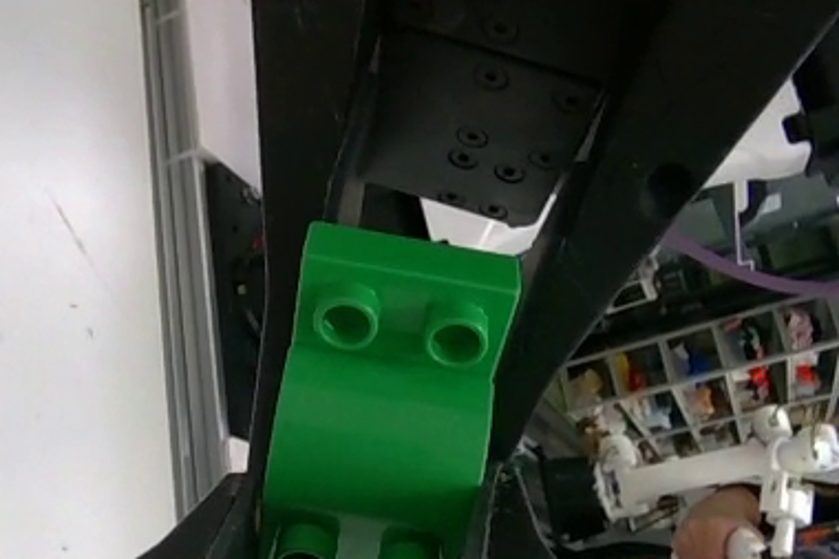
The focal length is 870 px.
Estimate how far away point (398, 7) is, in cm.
14.6
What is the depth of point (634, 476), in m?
1.133
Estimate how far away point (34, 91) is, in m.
0.448
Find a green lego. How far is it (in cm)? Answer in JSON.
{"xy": [405, 319], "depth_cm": 12.7}
